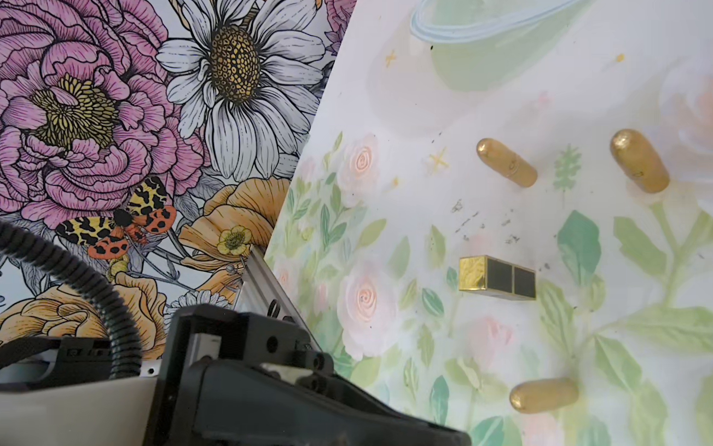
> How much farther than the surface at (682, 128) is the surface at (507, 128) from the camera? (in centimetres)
10.9
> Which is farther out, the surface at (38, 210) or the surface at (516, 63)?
surface at (38, 210)
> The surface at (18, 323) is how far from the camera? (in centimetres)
60.6
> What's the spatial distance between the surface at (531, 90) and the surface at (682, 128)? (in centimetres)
12.6
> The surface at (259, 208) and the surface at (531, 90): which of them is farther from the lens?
surface at (259, 208)
